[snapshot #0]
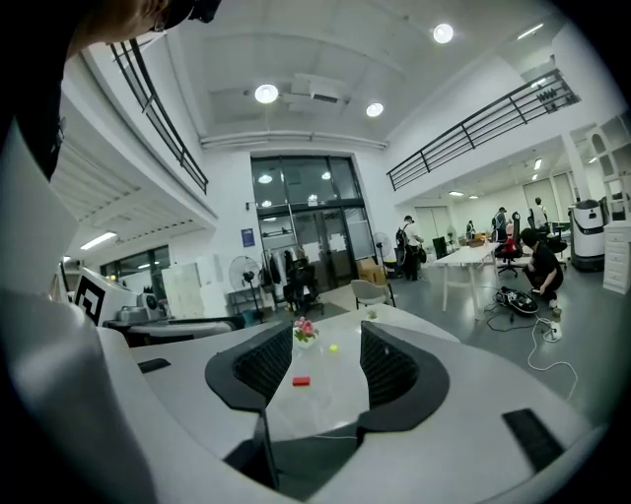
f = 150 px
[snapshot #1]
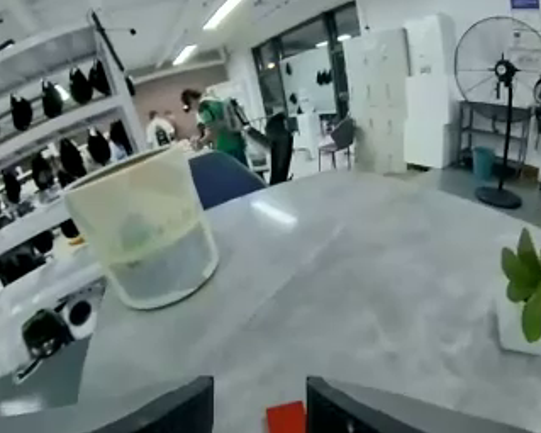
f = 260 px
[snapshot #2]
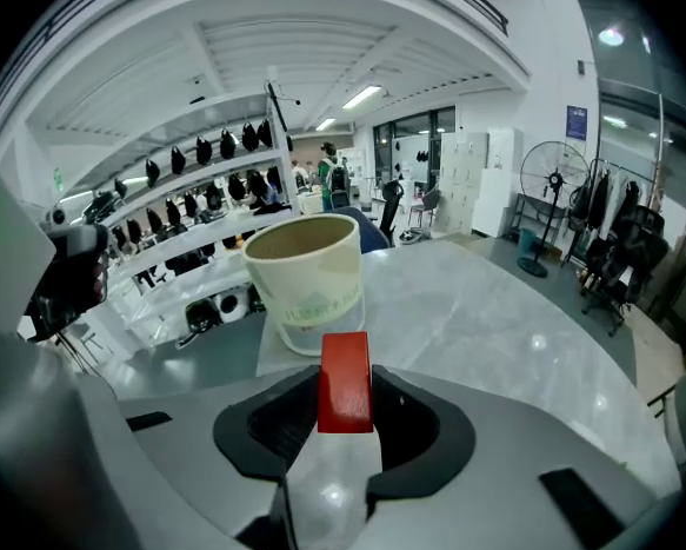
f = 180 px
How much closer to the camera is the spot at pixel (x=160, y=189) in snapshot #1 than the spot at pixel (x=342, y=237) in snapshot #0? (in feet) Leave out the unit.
14.3
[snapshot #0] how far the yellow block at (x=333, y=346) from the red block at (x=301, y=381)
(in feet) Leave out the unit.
0.7
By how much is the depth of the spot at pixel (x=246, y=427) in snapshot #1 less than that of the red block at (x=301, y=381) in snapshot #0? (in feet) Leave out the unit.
0.9
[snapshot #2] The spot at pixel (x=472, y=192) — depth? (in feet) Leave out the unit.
7.9
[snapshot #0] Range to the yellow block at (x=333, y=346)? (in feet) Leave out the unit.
2.0
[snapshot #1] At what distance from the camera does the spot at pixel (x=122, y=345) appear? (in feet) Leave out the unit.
0.9
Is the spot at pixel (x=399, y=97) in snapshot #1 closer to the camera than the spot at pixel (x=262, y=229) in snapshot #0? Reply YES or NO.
YES
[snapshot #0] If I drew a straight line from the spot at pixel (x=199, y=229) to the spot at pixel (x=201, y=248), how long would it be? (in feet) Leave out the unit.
1.6
